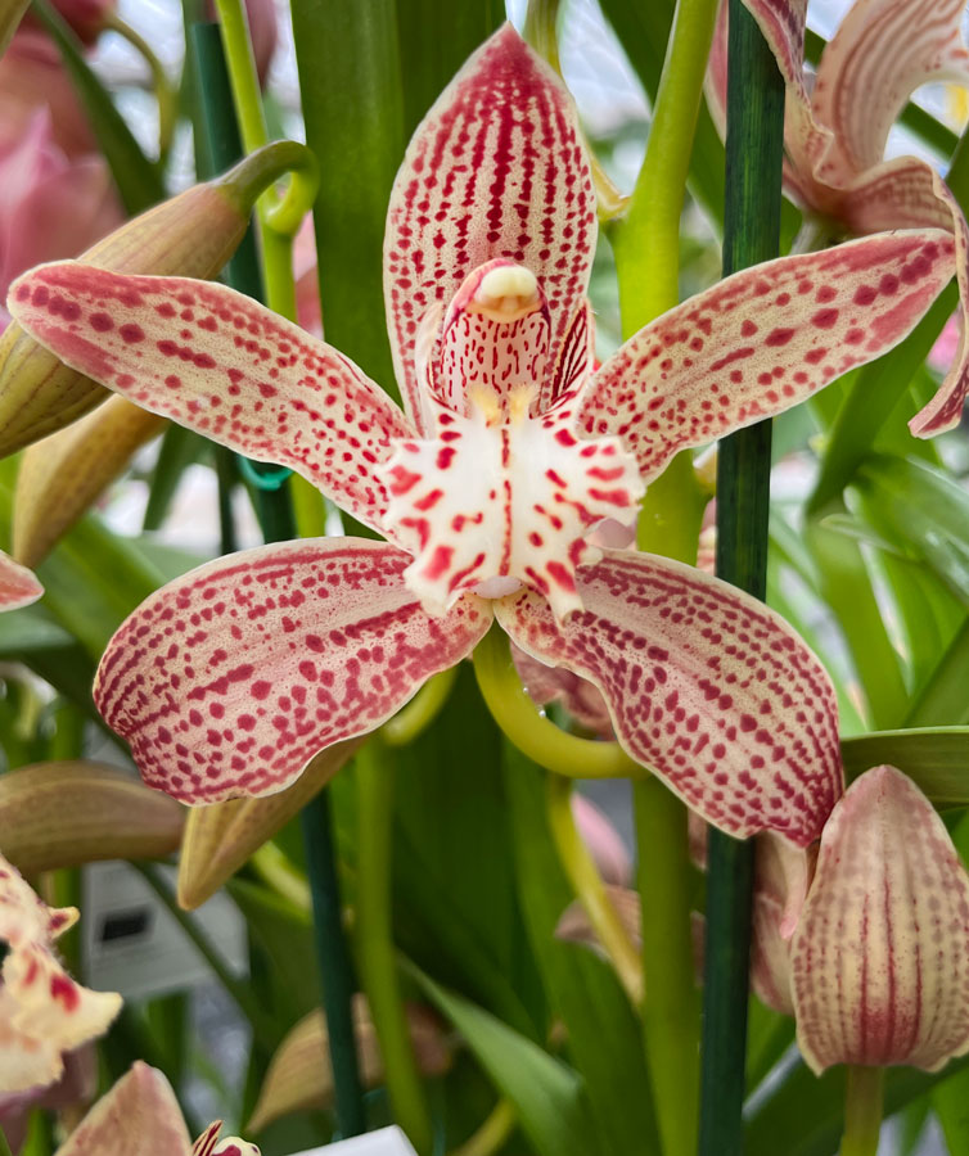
Question: What is the distance between the camera and the red speckled petal at pixel 488,194?
1: 2.4 centimetres 2: 4.9 centimetres 3: 10.2 centimetres 4: 20.9 centimetres
Answer: 4

Question: Estimate depth: the flower center at pixel 501,461.
1: 6.0 centimetres 2: 10.9 centimetres 3: 3.3 centimetres 4: 19.7 centimetres
Answer: 4

Question: Let me check the distance from the red speckled petal at pixel 488,194 to the lower petal at pixel 271,662.
1: 3.0 centimetres 2: 6.0 centimetres 3: 1.5 centimetres 4: 0.7 centimetres
Answer: 2

Question: Could you estimate how far the lower petal at pixel 271,662 is from the camera?
1: 11.2 centimetres 2: 6.0 centimetres 3: 20.7 centimetres
Answer: 3

Question: Range to the orchid petal at pixel 219,374?
1: 28.8 centimetres 2: 20.1 centimetres
Answer: 2

Question: From this vantage point, how far off is the surface at 271,342?
1: 20.2 centimetres 2: 6.1 centimetres 3: 3.4 centimetres 4: 11.1 centimetres
Answer: 1

Question: Is distance camera to the surface at 413,491 smaller than 40 centimetres?
1: No 2: Yes
Answer: 2

